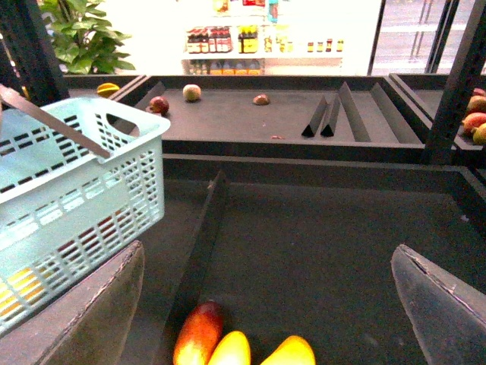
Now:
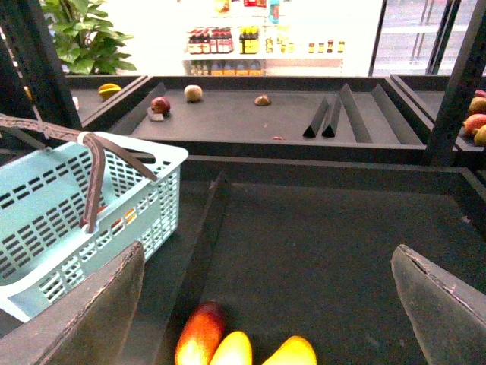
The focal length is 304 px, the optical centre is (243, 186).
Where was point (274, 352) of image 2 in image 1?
[272, 352]
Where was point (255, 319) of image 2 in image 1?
[254, 319]
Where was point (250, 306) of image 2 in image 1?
[248, 306]
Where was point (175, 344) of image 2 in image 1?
[173, 344]
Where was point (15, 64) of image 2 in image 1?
[12, 64]
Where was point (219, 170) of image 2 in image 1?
[218, 169]
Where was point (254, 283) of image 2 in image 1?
[253, 282]
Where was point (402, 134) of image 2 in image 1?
[401, 133]
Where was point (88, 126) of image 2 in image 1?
hidden
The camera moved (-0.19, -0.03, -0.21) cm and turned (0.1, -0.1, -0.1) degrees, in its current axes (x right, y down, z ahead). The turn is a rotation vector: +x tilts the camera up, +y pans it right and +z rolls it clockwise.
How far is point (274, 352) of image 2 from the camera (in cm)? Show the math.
In image 1: (272, 352)
Lens distortion: small
Corrected for the turn = (272, 352) rotated by (-0.1, 0.1, 0.1) degrees = (272, 353)
Disparity in x = 272 − 274 = -2 px, too small to triangulate
Depth ≈ 46.1 cm
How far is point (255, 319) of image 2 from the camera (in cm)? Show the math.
In image 1: (254, 319)
Lens distortion: small
Corrected for the turn = (254, 319) rotated by (-0.1, 0.1, 0.1) degrees = (254, 320)
Disparity in x = 254 − 255 = -1 px, too small to triangulate
Depth ≈ 50.6 cm
